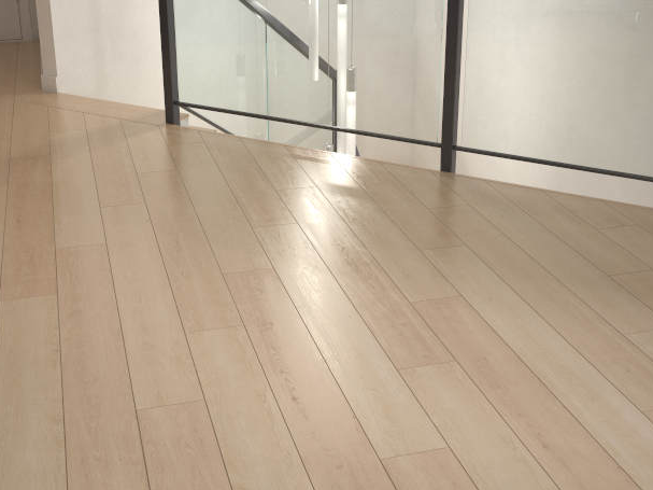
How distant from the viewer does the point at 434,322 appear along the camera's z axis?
295 centimetres

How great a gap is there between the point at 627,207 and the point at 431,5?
1170 mm

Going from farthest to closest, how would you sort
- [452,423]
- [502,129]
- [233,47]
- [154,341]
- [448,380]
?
[233,47], [502,129], [154,341], [448,380], [452,423]

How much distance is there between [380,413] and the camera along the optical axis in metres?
2.50

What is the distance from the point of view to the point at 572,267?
130 inches

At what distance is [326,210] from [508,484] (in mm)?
1766

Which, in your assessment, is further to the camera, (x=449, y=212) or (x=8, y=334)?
(x=449, y=212)

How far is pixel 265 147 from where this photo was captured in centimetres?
456

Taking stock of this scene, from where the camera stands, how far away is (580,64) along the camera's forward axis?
12.4ft

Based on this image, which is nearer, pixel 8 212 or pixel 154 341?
pixel 154 341

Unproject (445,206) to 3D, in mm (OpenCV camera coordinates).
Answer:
(483, -157, 3848)

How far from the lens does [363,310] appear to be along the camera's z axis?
3.02 meters

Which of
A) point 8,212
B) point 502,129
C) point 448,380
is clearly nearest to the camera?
point 448,380

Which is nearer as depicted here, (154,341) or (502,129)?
(154,341)

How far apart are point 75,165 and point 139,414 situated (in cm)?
208

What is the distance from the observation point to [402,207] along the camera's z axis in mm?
3837

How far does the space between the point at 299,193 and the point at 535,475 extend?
1.97 meters

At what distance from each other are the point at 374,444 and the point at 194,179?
6.71 feet

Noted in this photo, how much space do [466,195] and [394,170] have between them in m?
0.42

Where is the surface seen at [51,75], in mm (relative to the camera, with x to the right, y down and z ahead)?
(-1586, -973, 5469)

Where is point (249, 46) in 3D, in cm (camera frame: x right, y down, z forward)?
(-37, -95, 453)

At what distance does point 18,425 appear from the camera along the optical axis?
96.4 inches

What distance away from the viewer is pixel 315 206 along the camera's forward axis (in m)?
3.85
